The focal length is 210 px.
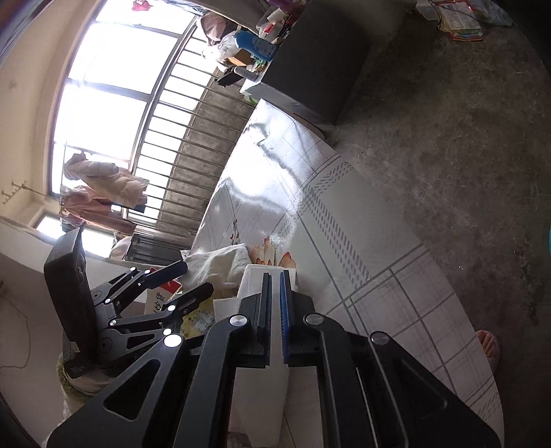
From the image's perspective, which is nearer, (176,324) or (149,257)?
(176,324)

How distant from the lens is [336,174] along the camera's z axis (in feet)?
0.52

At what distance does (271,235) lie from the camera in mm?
208

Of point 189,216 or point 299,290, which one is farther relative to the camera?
point 189,216

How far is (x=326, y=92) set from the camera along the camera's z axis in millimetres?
789

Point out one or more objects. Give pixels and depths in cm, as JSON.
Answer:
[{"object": "flat white paper", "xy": [255, 276], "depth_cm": 15.4}]

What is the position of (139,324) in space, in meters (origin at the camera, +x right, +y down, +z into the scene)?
(-0.102, 0.073, 0.126)

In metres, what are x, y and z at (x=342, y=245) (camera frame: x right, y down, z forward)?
(0.045, 0.012, 0.133)

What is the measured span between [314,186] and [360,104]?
33.75 inches

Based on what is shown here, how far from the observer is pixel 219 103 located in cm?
185.4

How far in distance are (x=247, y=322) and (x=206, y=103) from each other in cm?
226.3

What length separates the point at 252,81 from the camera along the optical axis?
794 mm

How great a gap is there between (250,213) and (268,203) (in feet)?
0.13

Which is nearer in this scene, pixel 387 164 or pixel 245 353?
pixel 245 353

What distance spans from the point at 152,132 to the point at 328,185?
2269 mm

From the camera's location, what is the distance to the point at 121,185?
56.21 inches

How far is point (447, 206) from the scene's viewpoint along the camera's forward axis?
427 mm

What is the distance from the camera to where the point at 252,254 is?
0.758 feet
